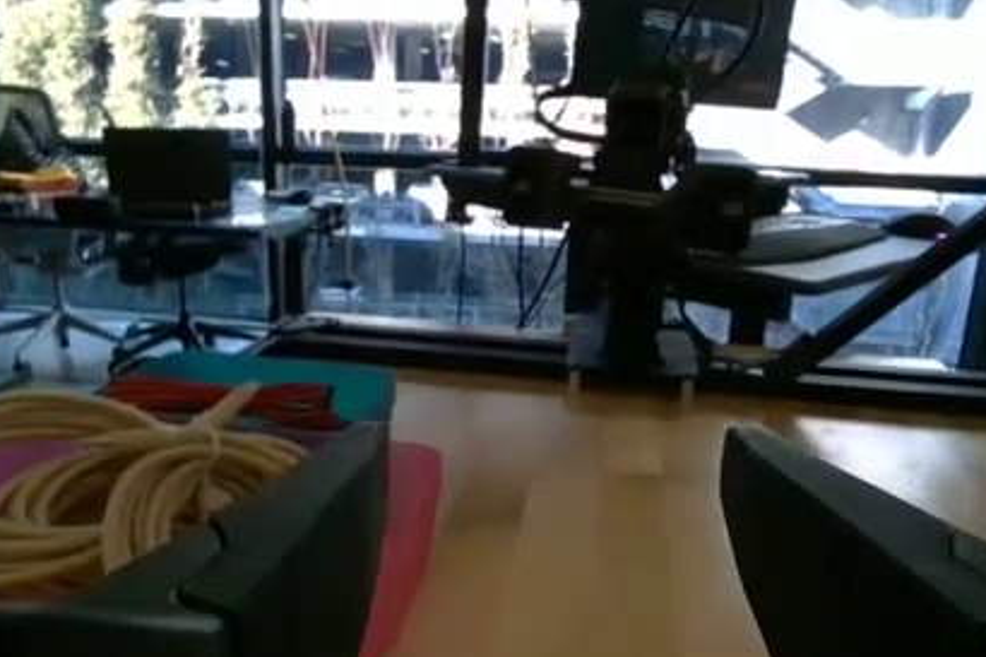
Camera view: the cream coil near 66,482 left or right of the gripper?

left

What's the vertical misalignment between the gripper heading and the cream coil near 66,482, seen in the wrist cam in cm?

down: 16.0 cm

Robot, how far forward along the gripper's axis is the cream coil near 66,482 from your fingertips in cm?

around 25.4 cm

